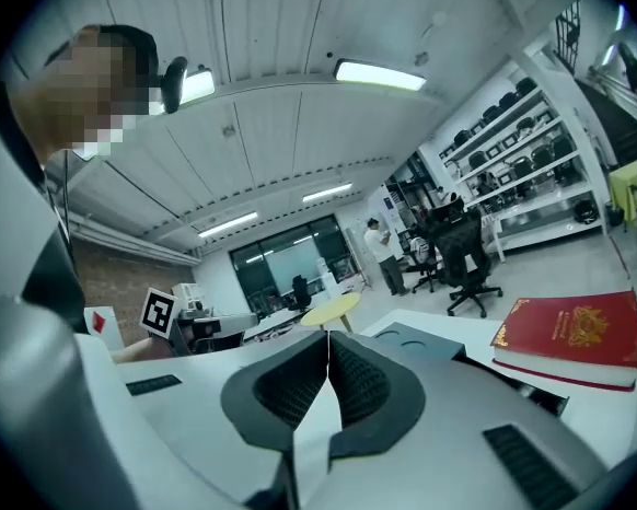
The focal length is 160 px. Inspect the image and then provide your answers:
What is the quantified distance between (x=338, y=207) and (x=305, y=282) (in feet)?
8.196

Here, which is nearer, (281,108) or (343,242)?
(281,108)

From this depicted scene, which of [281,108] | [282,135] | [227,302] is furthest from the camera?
[227,302]

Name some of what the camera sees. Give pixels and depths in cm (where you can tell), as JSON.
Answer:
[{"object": "box", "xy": [438, 343], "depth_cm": 26.9}, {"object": "red book", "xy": [574, 326]}]

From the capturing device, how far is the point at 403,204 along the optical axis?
5.258 meters

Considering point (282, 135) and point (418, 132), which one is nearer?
point (282, 135)

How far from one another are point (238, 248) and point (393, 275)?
12.808 ft

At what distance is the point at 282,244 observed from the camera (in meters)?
4.599

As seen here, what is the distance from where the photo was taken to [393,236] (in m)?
4.832

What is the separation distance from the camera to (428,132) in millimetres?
2429

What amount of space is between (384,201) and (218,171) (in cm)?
490.5

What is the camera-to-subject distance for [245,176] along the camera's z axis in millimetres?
2457

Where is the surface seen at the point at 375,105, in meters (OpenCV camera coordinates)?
(0.811, -2.184, 1.818)

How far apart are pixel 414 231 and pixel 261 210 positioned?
4961 mm

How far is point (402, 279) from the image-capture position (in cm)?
274.3

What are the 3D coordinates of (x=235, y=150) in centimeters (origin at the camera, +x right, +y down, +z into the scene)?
(-110.3, -136.1, 184.2)

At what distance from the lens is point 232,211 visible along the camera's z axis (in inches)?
129.63

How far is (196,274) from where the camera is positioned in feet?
12.815
